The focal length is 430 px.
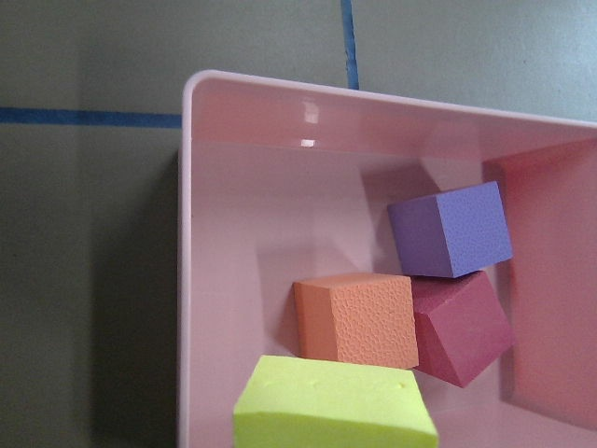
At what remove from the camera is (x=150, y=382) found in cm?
28.3

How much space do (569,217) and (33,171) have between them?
399 millimetres

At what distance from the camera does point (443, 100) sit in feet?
1.272

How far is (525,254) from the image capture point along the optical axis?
1.294 ft

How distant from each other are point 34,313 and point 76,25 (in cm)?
18.4

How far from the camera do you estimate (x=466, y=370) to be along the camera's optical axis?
30.7 cm

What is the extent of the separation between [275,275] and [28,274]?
0.515 ft

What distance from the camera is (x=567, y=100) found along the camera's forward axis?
450 millimetres

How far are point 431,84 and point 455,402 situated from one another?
10.94 inches

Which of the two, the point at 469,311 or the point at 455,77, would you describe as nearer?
the point at 469,311

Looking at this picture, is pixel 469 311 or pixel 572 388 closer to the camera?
pixel 469 311

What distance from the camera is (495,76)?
414 millimetres

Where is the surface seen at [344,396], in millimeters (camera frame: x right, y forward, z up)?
(13, 127, -50)

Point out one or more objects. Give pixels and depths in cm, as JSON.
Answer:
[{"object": "yellow-green cube", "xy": [336, 411], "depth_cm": 11.9}]

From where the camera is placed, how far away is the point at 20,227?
262 millimetres

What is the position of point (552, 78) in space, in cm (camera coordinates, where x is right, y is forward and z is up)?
(26.0, 44.3, 15.1)

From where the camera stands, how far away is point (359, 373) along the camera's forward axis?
0.141 meters

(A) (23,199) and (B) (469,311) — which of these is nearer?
(A) (23,199)
